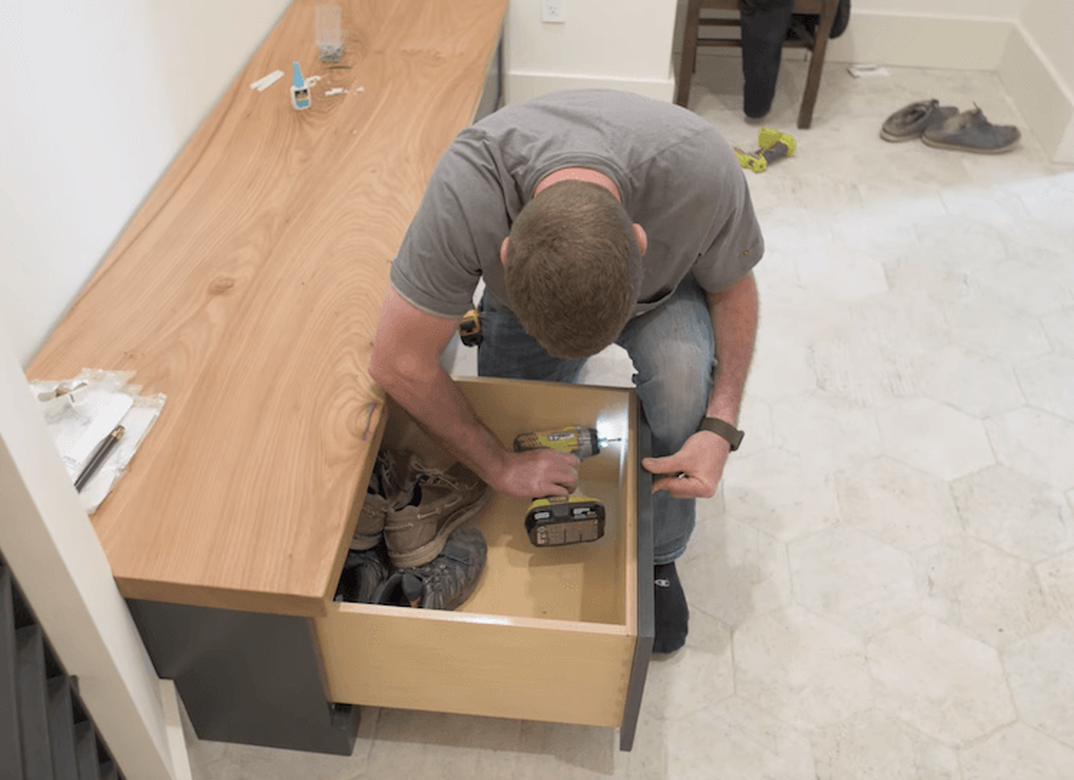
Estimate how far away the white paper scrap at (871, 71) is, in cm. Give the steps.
Opposite edges: (847, 71), (889, 71)
Physical span across the line of sight ≈ 14.6 cm
Apparent span = 889 - 847 = 42 px
Focal length ≈ 900 px
Distance = focal length · physical span / apparent span = 900 · 14.6 / 42 = 312.9 cm
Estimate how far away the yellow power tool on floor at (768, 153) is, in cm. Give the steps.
Opposite edges: (739, 163), (791, 135)
Physical span across the line of sight ≈ 17.7 cm
Apparent span = √((791 - 739)² + (163 - 135)²) = 59 px
Distance = focal length · physical span / apparent span = 900 · 17.7 / 59 = 270.0 cm
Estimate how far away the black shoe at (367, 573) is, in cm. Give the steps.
Opposite edges: (363, 550), (363, 603)
Physical span across the line of sight ≈ 7.8 cm
Apparent span = 603 - 550 = 53 px
Distance = focal length · physical span / apparent span = 900 · 7.8 / 53 = 132.5 cm
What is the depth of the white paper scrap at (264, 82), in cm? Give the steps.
Opposite edges: (252, 89), (283, 71)
Physical span across the line of sight ≈ 7.5 cm
Apparent span = √((283 - 252)² + (89 - 71)²) = 36 px
Distance = focal length · physical span / apparent span = 900 · 7.5 / 36 = 187.5 cm
